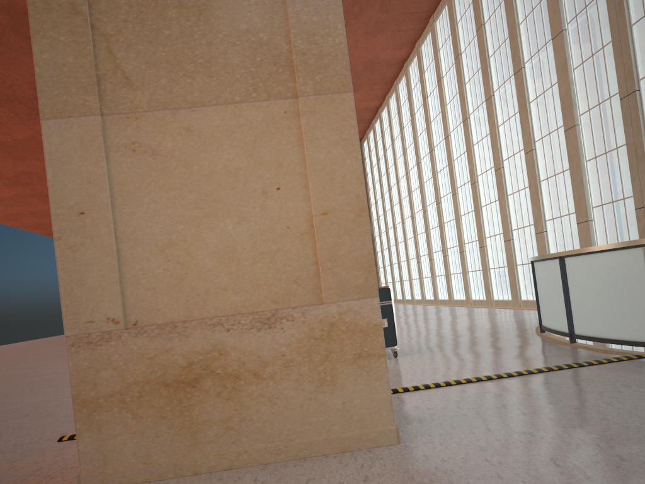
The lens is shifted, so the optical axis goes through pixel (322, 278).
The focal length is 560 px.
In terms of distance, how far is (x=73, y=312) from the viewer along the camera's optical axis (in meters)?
5.26

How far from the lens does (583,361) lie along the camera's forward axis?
867cm

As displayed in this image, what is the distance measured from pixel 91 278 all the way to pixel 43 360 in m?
24.5

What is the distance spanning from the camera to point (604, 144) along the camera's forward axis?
18851mm

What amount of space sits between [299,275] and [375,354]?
3.57 feet

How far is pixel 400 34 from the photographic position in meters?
35.8

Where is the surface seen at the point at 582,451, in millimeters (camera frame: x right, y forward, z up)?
(2148, 4596, -1426)

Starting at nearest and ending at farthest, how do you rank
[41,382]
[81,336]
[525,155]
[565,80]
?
[81,336] < [41,382] < [565,80] < [525,155]

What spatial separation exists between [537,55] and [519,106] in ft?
7.50

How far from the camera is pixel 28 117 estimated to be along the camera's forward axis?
41.9 meters

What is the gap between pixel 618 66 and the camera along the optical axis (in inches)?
688

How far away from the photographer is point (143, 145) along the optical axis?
541 centimetres

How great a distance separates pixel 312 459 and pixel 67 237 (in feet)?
10.3

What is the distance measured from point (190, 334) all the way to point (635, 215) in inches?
657

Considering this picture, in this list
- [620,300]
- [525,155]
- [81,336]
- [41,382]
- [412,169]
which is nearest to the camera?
[81,336]

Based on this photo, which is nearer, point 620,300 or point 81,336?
point 81,336

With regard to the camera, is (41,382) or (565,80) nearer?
(41,382)

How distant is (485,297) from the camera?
30.6 metres

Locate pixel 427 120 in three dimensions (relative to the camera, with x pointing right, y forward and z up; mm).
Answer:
(6962, 37003, 10517)

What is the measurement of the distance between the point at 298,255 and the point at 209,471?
2229mm

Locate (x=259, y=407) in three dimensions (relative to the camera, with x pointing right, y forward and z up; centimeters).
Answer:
(-61, 538, -124)

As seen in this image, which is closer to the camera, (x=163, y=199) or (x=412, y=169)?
(x=163, y=199)

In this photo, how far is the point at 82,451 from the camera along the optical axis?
522 cm
